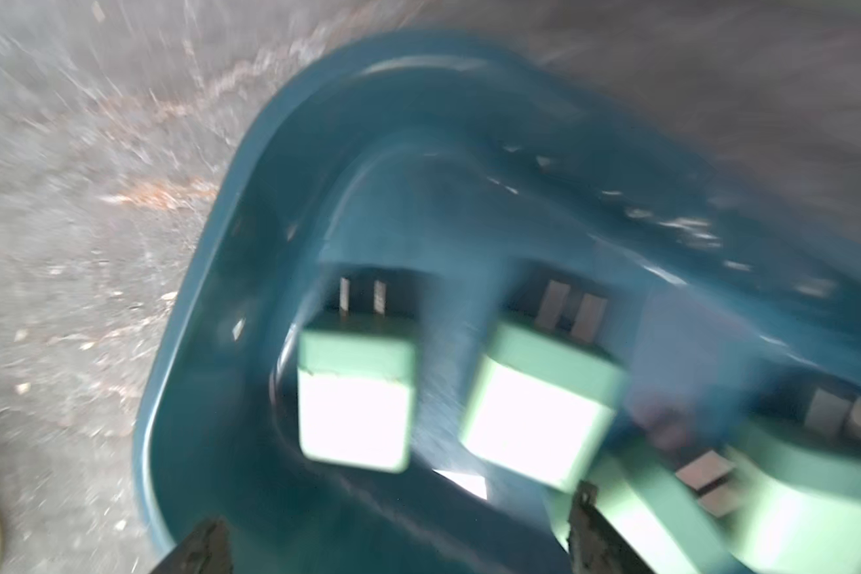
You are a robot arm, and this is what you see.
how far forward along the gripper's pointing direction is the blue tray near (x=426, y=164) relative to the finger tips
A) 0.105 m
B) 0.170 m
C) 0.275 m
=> A
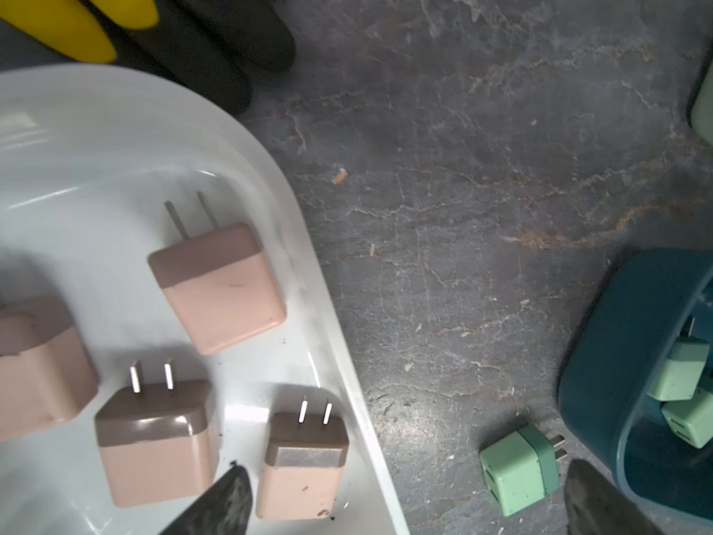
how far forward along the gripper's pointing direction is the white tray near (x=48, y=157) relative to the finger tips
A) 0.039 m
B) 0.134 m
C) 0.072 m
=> C
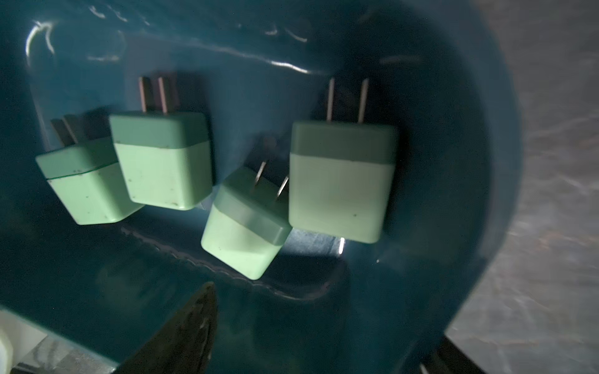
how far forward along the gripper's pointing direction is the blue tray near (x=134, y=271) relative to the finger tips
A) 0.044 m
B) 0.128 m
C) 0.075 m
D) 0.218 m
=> A
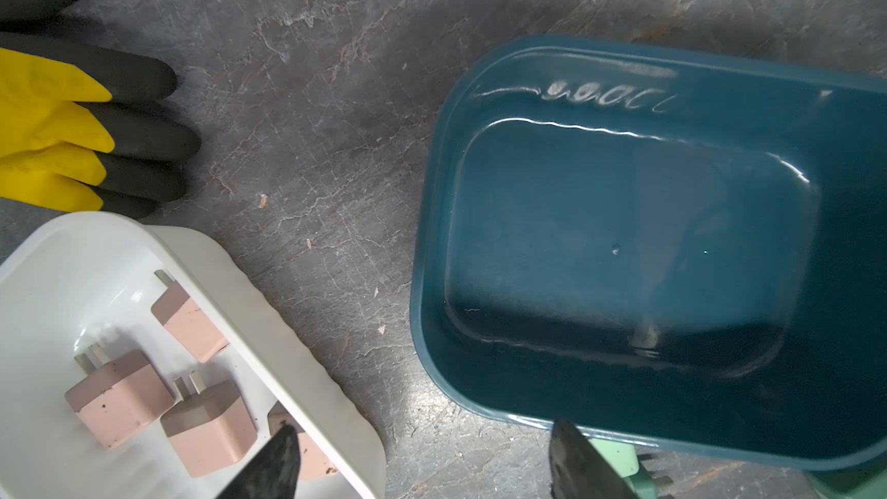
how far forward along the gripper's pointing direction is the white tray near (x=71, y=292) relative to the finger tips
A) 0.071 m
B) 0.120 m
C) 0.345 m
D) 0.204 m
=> B
